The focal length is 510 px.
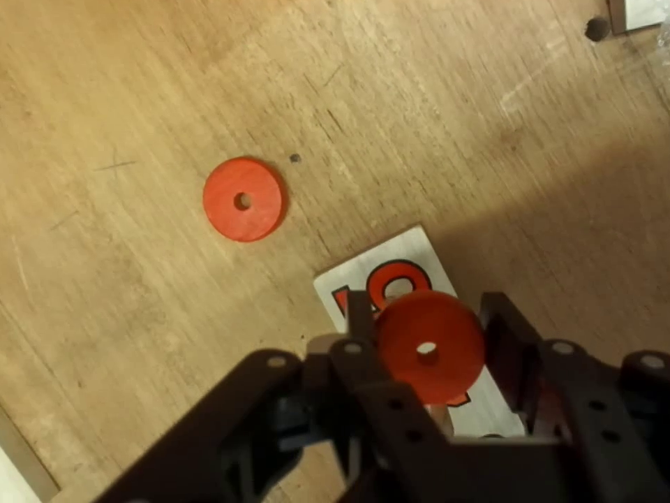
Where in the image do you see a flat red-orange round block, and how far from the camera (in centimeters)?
(449, 335), 15.7 centimeters

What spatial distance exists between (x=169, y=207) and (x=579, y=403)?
0.193 meters

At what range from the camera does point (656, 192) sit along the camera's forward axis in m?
0.213

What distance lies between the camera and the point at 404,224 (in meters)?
0.227

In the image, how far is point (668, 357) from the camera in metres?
0.118

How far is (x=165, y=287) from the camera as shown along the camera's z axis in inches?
9.61

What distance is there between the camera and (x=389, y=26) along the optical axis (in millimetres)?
213

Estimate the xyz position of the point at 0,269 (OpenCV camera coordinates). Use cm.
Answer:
(-16.4, 0.9, 25.2)

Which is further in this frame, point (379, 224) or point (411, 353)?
point (379, 224)

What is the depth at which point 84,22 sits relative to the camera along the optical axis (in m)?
0.227

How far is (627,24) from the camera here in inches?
7.57

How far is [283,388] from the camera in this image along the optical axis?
0.111 metres

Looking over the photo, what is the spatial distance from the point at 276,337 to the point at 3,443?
0.150 meters

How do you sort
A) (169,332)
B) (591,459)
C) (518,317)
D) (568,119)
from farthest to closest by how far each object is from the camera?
1. (169,332)
2. (568,119)
3. (518,317)
4. (591,459)

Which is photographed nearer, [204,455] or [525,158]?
[204,455]

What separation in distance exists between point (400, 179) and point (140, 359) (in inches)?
6.02

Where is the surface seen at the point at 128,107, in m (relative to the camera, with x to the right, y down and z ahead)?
(-0.093, -0.065, 0.231)

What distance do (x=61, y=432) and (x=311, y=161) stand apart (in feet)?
0.625
